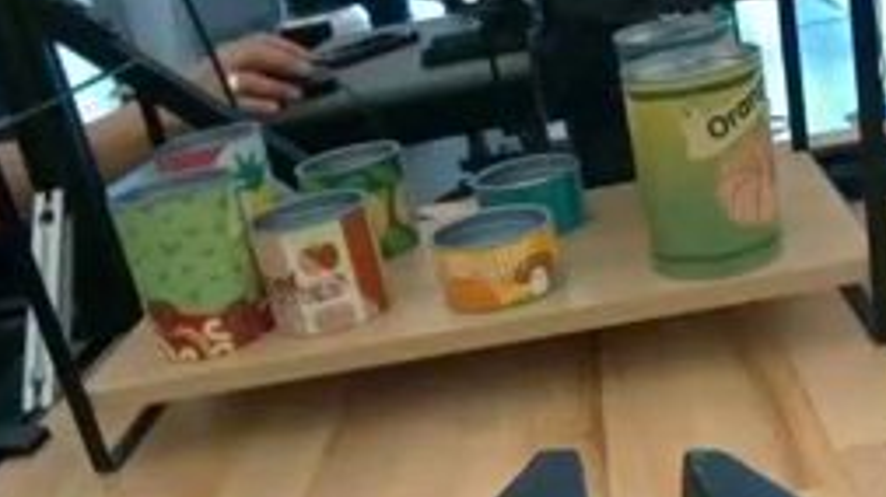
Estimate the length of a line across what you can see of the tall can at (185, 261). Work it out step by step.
Physical span ~ 5.7 cm
Endpoints: (134, 275), (245, 246)
Span in the image = sqrt((245 - 134)**2 + (275 - 246)**2) = 115 px
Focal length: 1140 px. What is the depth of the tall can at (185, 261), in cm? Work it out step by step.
Distance from the camera = focal length * physical span / span in the image = 1140 * 5.7 / 115 = 56.5 cm
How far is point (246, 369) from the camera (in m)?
0.566
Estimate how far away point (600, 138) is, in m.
0.738
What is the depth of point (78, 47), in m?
0.744
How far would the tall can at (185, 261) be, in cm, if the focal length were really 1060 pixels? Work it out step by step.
Distance from the camera = focal length * physical span / span in the image = 1060 * 5.7 / 115 = 52.5 cm
